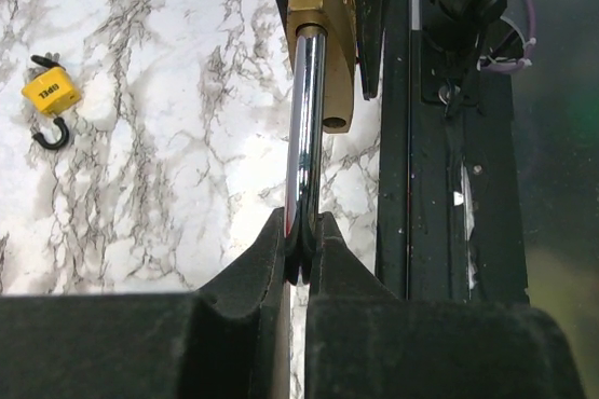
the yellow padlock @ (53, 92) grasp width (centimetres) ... 5
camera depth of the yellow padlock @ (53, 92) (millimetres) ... 459
